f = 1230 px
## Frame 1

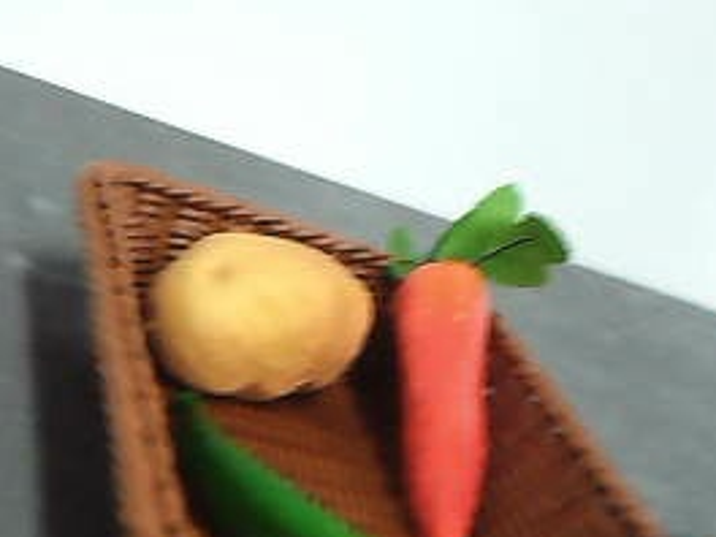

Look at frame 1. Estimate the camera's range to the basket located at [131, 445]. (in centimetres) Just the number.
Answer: 30.4
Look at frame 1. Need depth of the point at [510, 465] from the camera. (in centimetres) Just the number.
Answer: 46.3
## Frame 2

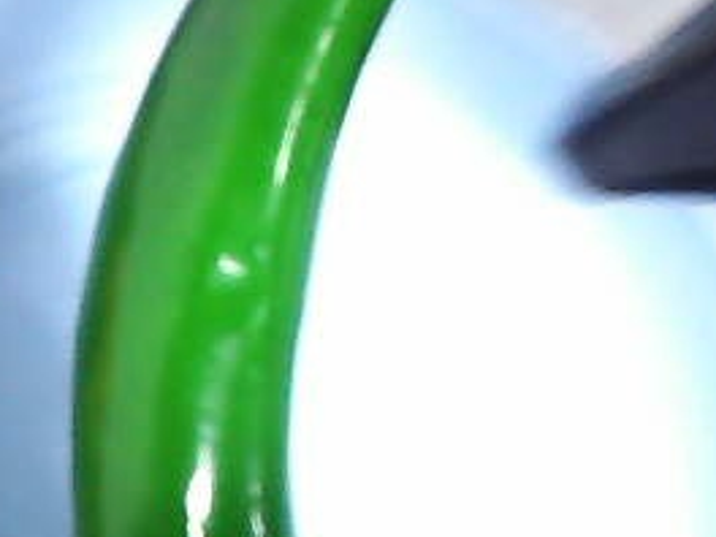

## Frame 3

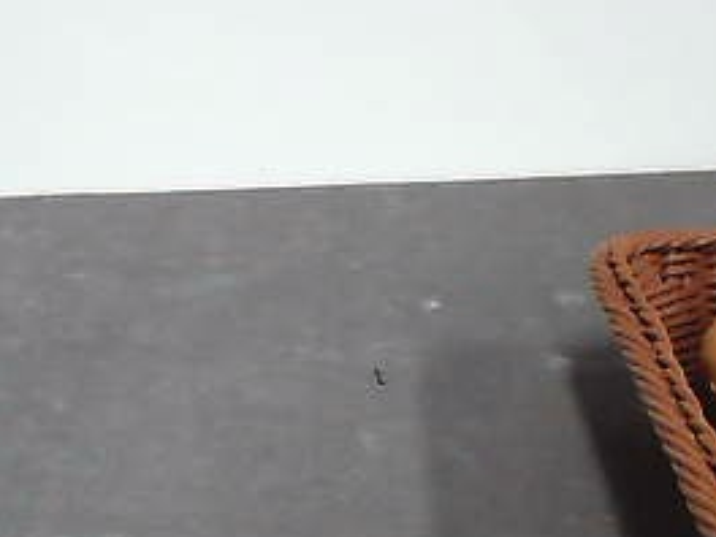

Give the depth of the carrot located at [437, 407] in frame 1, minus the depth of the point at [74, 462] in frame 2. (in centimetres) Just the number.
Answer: 34.8
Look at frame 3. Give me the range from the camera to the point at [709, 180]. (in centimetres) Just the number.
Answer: 76.5
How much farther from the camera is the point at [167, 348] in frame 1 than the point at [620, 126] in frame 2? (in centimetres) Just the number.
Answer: 25.7
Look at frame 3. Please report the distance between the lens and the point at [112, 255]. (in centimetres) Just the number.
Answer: 66.7
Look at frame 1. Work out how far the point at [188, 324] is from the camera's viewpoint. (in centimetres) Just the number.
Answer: 43.0
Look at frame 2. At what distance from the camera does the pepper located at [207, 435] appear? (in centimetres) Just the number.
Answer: 10.8
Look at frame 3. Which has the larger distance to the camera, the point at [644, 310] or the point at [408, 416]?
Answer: point at [408, 416]
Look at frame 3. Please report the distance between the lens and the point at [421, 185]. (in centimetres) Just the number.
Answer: 76.8
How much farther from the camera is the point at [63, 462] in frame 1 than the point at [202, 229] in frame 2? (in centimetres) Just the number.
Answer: 28.3
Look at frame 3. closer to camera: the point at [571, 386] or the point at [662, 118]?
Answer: point at [571, 386]
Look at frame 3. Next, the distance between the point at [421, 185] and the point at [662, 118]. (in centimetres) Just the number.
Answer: 14.6
